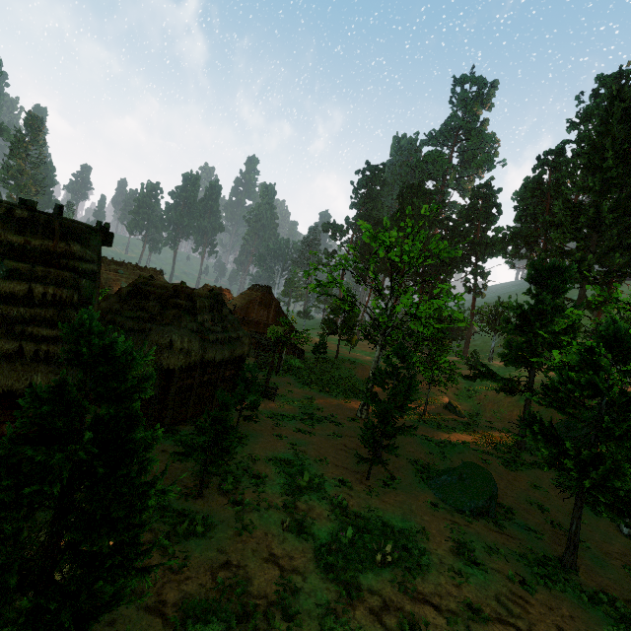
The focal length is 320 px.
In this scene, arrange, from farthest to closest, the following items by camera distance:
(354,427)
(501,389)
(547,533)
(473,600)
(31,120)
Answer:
(31,120) > (501,389) > (354,427) > (547,533) > (473,600)

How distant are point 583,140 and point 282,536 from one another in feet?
193

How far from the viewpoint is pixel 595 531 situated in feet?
45.2

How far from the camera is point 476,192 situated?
53500 millimetres

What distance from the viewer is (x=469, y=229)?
51.8m

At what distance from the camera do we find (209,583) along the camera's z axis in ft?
25.3

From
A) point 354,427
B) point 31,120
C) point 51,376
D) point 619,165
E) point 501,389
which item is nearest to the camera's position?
point 51,376

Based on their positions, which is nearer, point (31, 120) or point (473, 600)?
point (473, 600)

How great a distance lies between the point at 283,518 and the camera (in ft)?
34.7

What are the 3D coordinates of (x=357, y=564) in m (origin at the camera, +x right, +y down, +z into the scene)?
(1.22, 7.22, 9.15)

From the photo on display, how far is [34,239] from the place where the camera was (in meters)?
9.84

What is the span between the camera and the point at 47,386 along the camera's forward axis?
383 centimetres

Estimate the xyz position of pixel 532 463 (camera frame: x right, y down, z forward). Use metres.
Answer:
(13.24, 9.04, 19.22)

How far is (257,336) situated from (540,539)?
93.2ft

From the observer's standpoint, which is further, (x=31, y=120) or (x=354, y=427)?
(x=31, y=120)

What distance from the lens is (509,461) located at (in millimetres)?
18656

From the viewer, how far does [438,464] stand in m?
17.3

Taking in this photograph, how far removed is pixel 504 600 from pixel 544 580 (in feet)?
7.46

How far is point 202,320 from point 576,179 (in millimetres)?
50971

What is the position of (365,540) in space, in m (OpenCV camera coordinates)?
(1.62, 7.34, 10.28)

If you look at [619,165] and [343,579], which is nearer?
[343,579]

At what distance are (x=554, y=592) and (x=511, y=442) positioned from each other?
15.8 meters

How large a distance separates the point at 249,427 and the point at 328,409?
710 centimetres
